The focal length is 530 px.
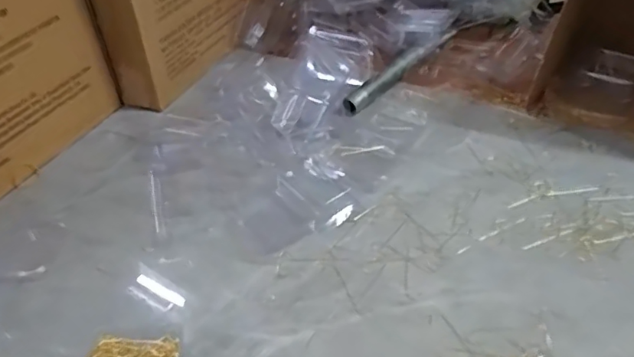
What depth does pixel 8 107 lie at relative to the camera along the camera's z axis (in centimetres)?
57.3

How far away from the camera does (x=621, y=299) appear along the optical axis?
1.529 ft

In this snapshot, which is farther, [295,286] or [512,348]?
[295,286]

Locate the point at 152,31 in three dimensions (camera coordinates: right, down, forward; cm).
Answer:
(-21.6, -19.3, 66.4)

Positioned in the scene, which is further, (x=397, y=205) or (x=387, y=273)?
(x=397, y=205)

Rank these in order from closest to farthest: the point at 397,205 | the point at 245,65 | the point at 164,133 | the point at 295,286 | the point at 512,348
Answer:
the point at 512,348
the point at 295,286
the point at 397,205
the point at 164,133
the point at 245,65

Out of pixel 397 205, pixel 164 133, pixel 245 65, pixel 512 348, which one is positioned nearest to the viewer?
pixel 512 348

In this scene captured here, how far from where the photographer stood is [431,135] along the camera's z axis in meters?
0.641

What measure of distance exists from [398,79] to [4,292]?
532 mm

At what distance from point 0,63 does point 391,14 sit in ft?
1.756

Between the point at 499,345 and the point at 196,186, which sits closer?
the point at 499,345

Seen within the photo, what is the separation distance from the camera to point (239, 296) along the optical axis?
47.9cm

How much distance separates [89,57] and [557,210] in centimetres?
57.2

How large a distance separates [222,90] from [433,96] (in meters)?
0.290

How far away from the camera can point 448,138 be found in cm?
63.8

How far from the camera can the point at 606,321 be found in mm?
451

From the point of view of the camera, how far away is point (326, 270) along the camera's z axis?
0.497 m

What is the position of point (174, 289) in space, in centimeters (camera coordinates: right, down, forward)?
(-13.3, 10.2, 48.2)

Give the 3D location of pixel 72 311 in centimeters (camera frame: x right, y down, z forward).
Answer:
(-22.2, 12.0, 45.9)

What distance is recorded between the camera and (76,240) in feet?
1.731

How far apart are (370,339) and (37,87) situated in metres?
0.476

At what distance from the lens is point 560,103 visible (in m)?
0.663

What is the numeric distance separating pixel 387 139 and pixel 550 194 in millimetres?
177
